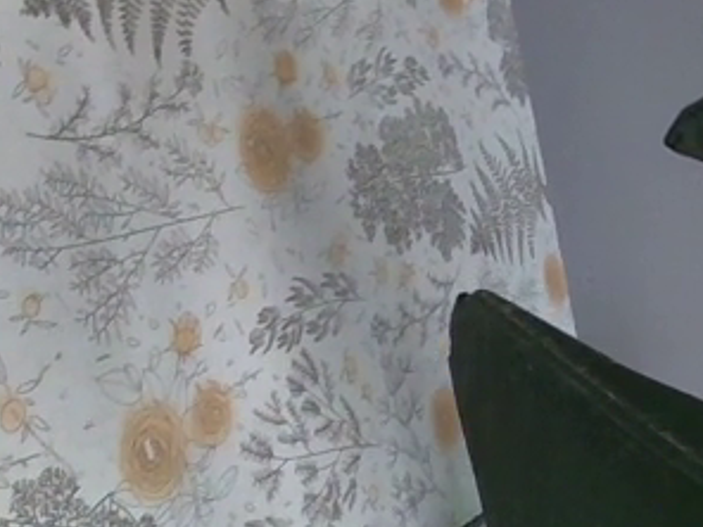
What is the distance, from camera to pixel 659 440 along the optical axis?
3.80 inches

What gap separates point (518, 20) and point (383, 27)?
0.27 m

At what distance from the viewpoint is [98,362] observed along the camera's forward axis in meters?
0.41

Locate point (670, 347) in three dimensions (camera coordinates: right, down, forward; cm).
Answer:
(25.1, 6.5, 88.6)

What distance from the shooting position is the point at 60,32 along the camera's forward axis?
16.23 inches

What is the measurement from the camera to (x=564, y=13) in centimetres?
87.8

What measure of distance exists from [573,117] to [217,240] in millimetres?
487

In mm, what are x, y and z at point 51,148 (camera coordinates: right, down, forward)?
(-123, -47, 401)

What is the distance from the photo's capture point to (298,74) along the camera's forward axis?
0.56 meters

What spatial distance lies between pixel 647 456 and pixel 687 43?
0.80 meters

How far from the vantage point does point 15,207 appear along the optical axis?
0.38 m

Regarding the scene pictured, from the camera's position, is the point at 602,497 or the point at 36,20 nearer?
the point at 602,497

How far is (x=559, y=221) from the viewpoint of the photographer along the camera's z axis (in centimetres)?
91.1

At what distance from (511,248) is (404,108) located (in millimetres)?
158

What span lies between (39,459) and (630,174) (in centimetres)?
62.0

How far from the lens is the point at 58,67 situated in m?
0.41

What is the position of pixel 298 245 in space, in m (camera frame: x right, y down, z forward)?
(-0.030, -0.010, 0.540)

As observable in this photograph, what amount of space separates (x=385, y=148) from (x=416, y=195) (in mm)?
41

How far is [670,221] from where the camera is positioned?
869 millimetres
